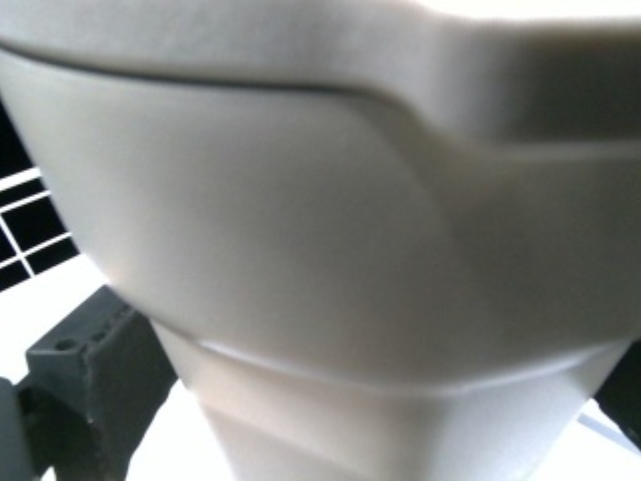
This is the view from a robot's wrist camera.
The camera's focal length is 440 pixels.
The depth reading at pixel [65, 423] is 6.7 centimeters.
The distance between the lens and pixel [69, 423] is 6.7 centimeters.
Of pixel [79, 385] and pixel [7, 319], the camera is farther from pixel [7, 319].
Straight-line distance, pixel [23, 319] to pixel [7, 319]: 0.7 centimeters.
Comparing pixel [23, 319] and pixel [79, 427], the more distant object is pixel [23, 319].
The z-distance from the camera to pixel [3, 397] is 6.1 centimeters.
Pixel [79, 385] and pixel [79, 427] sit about 0.8 centimeters from each other.
